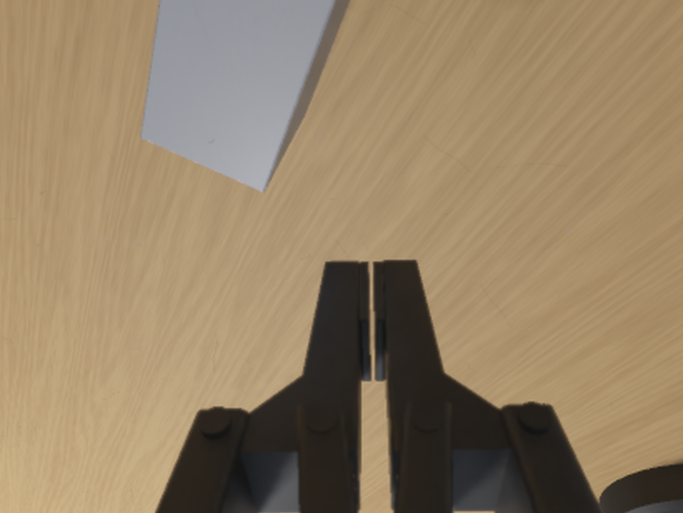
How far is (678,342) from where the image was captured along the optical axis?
19.3cm

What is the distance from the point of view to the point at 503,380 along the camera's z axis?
0.746 feet

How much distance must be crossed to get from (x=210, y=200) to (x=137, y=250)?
4.8cm

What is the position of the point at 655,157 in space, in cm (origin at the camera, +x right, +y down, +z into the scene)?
(9.1, -2.9, 14.7)

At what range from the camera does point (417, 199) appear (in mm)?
173

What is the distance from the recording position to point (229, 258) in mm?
209

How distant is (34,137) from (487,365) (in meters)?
0.20

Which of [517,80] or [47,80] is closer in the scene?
[517,80]

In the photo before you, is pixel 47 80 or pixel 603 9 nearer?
pixel 603 9

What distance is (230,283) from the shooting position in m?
0.22

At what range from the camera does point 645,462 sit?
24.8 centimetres

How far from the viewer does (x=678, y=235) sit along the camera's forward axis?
0.16 m

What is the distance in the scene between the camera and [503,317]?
20.2cm

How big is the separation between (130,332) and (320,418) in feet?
0.69

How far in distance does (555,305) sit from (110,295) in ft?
0.63

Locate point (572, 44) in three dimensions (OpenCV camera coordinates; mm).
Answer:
(60, -55, 132)
